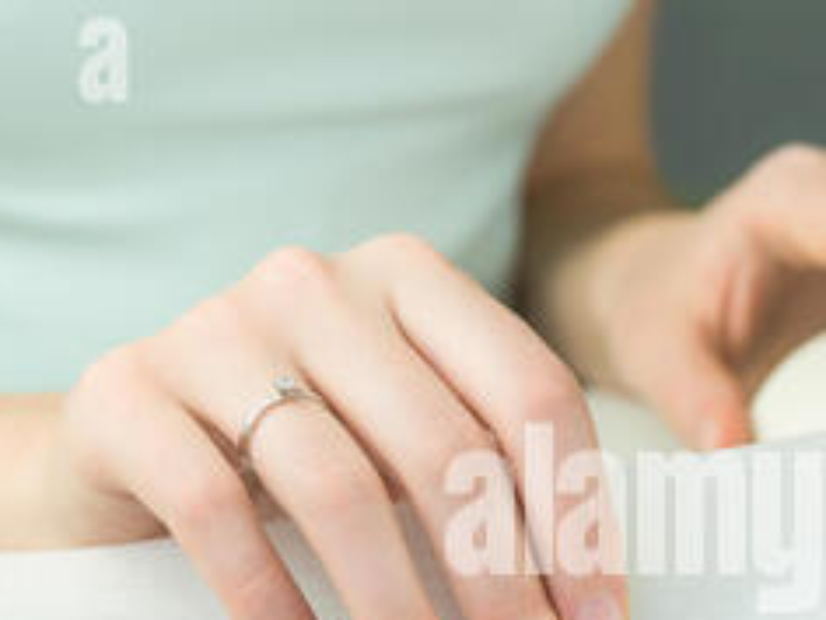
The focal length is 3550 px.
How much further from the camera does the spot at pixel (57, 201) appear to be than the silver ring @ (267, 408)? Tell me briefly. The spot at pixel (57, 201) sits 33.2 centimeters further back.
i need the depth for the spot at pixel (460, 394)
Tell me briefly. Estimated at 73.0 centimeters.
Tell me how far into the scene the spot at pixel (36, 499) sits, measured from the camera. Tell me briefly. Around 77.5 centimeters.
